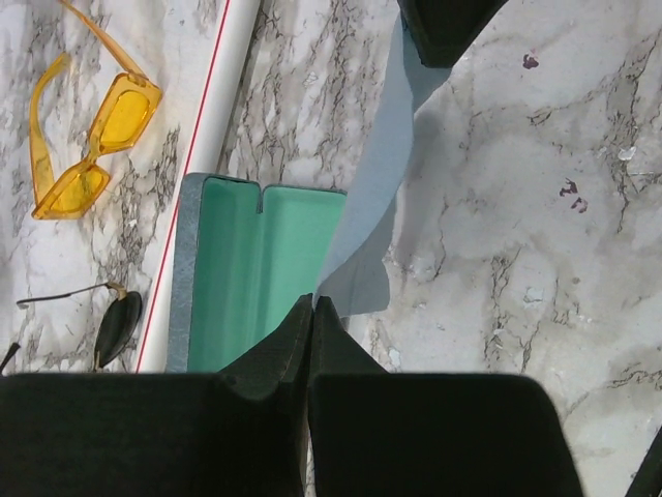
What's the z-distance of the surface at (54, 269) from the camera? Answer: 38.1 centimeters
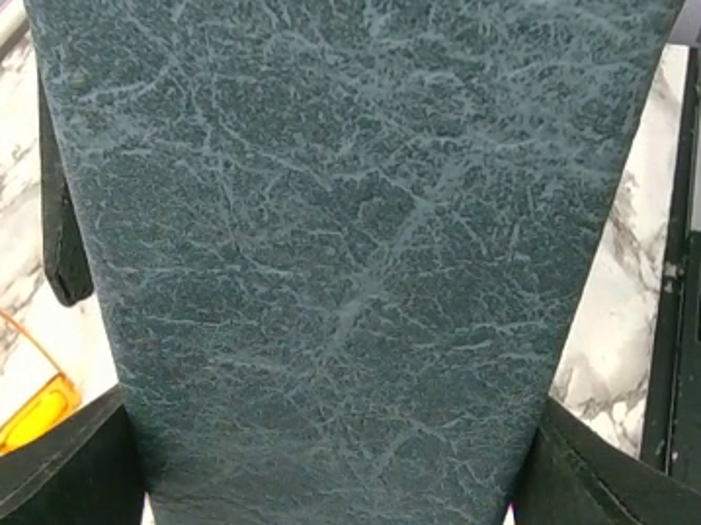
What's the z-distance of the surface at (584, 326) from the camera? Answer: 58.0 centimeters
